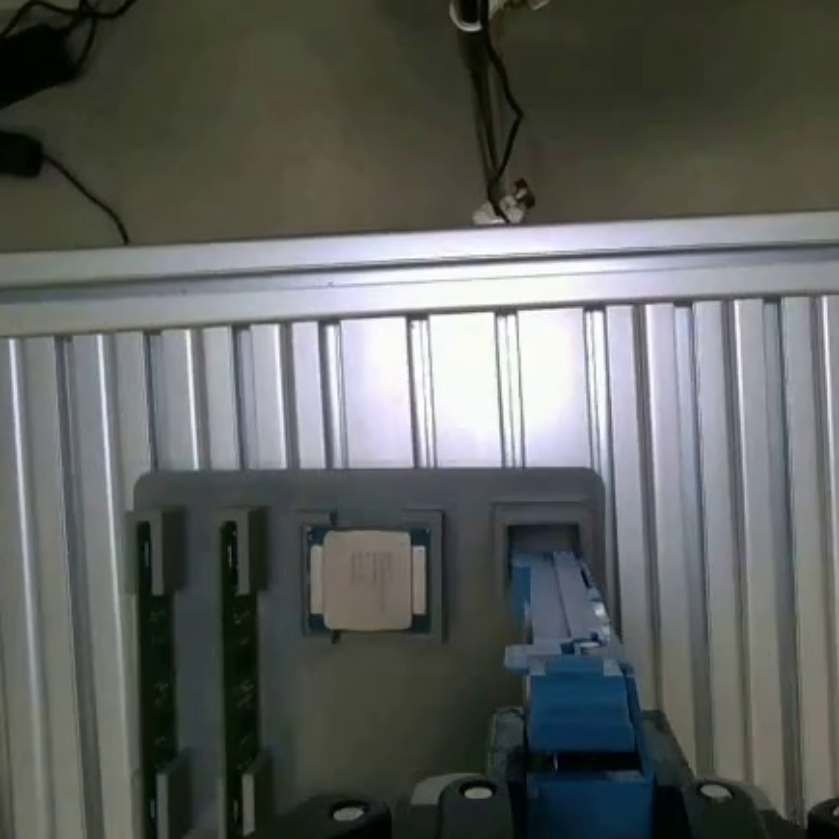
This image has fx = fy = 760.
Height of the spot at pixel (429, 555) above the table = 2.1 centimetres
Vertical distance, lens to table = 33.9 centimetres
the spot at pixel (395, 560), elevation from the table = 2.4 centimetres
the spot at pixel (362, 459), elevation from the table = 0.0 centimetres
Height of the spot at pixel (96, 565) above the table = 0.0 centimetres
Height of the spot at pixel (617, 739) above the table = 22.2 centimetres
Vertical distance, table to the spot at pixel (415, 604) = 2.2 centimetres
